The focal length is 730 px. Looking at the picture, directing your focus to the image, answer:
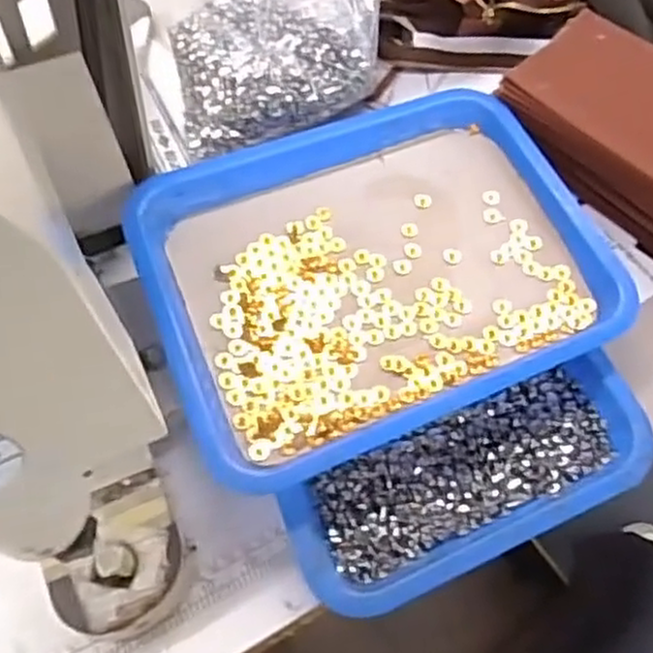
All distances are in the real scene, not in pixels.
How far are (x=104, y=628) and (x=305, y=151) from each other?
315 millimetres

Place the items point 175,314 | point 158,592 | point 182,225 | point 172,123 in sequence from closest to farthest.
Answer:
point 158,592, point 175,314, point 182,225, point 172,123

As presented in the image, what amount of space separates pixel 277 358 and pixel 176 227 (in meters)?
0.117

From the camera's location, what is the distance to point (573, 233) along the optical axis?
0.473 m

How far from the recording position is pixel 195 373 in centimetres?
42.8

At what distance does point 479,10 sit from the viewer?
1.853ft

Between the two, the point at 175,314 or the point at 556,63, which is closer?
the point at 175,314

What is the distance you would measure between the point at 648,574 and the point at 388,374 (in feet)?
1.177

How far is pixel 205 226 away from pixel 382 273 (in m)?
0.123

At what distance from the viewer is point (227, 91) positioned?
1.780 ft

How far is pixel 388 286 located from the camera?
0.476 metres

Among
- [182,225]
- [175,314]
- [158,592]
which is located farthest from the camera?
[182,225]

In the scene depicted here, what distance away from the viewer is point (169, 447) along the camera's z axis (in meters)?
0.464

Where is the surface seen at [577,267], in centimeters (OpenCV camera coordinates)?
(16.8, -3.9, 47.4)

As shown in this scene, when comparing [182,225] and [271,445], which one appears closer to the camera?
[271,445]

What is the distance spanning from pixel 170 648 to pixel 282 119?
0.357 m

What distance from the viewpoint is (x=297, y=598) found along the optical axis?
0.428 metres

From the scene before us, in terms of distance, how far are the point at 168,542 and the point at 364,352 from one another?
0.153 m

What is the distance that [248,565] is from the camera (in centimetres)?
43.8

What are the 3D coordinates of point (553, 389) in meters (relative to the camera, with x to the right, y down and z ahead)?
(0.147, 0.041, 0.467)

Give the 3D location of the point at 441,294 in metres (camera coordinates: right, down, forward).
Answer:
(0.075, -0.021, 0.474)

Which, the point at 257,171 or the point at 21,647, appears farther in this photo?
the point at 257,171

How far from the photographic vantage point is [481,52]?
0.596m
